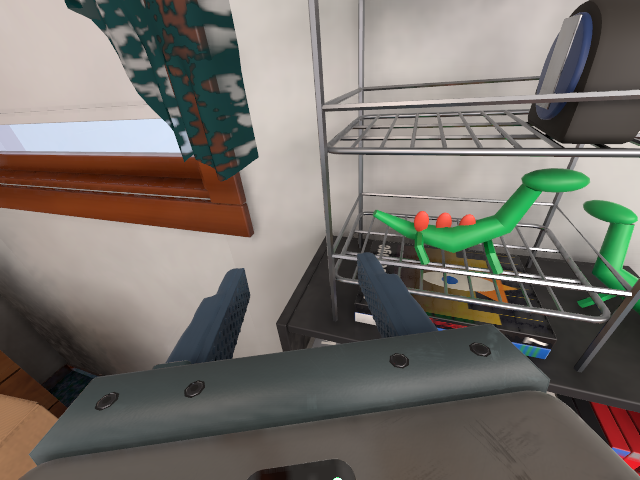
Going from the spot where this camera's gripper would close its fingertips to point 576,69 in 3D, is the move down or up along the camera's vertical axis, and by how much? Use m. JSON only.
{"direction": "up", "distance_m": 0.109}

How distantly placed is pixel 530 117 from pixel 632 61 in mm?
71

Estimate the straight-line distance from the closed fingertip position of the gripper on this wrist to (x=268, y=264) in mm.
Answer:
392

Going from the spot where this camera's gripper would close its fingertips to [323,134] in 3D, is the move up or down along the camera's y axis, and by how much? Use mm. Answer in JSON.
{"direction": "up", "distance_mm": 93}

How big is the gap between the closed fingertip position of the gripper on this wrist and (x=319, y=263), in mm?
217

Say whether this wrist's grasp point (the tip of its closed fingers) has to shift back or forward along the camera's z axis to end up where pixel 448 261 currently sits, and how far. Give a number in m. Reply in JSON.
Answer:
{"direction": "forward", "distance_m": 0.153}

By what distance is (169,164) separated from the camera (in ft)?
1.777

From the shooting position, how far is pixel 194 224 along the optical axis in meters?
0.521

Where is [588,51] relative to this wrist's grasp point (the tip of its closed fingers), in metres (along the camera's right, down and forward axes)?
(0.145, -0.116, -0.028)

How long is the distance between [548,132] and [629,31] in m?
0.052

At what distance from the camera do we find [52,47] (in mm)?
435

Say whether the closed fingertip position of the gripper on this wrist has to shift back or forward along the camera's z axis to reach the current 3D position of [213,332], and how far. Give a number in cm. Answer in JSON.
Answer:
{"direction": "back", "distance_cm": 5.8}

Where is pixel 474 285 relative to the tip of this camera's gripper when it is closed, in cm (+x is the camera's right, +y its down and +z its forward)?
(17.1, 2.6, 11.7)

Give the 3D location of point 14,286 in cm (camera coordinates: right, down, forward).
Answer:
(-123.9, 18.9, 108.6)

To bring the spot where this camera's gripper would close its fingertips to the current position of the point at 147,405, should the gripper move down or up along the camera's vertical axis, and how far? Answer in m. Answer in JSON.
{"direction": "down", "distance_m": 0.017}

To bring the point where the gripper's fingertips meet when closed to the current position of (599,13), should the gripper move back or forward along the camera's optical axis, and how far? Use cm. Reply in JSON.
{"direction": "back", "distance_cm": 3.1}

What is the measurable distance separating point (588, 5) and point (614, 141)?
0.072 metres

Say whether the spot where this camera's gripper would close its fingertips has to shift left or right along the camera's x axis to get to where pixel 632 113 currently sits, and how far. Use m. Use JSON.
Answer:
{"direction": "right", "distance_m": 0.167}

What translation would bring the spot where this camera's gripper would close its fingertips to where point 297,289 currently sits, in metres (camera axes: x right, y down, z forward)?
(-0.018, 0.040, 0.172)

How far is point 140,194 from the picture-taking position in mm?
550
